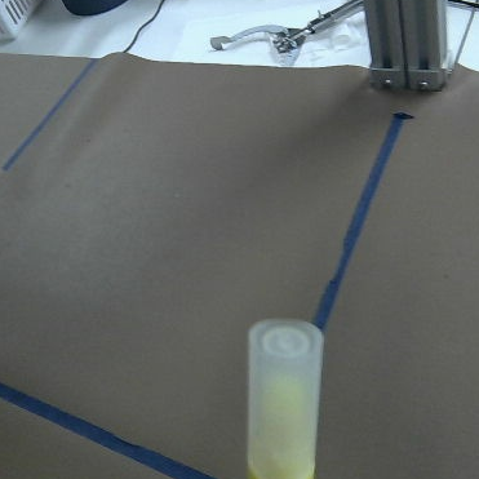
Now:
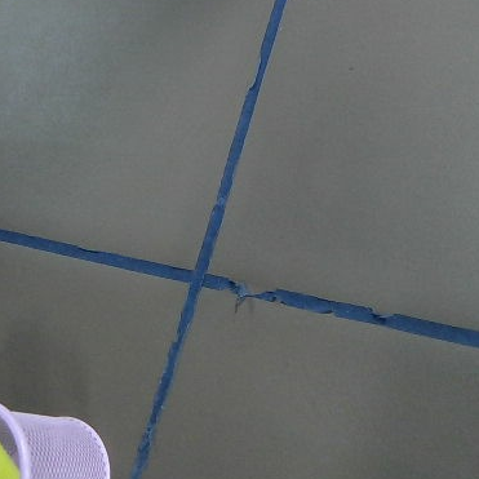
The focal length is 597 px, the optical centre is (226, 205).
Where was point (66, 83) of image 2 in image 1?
[131, 245]
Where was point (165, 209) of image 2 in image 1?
[220, 406]
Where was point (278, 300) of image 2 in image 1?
out of view
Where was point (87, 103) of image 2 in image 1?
[149, 270]
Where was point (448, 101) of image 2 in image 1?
out of view
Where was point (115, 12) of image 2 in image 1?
[193, 181]
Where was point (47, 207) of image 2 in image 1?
[87, 379]
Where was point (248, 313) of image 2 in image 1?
out of view
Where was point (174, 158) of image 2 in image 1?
[237, 346]
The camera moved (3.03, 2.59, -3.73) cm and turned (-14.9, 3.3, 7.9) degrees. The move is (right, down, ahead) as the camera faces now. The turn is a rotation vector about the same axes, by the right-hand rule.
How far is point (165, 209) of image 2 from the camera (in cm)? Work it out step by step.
Match in image 1: (220, 406)
Lens distortion: small
With the camera's turn undone = (220, 406) rotated by (14.9, -3.3, -7.9) degrees = (203, 246)
Parallax in x = 203 - 165 = 38 px
Pixels from centre = 203 - 226 = -23 px
Depth = (focal length * move right - pixels from centre * move ahead) / parallax = (597 * 3.03 - (-23) * (-3.73)) / 38 = (1808.91 - 85.79) / 38 = 1723.12 / 38 = 45.3 cm
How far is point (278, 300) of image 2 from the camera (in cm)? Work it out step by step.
Match in image 1: out of view, so can't triangulate
Depth by eye ≈ 40.6 cm
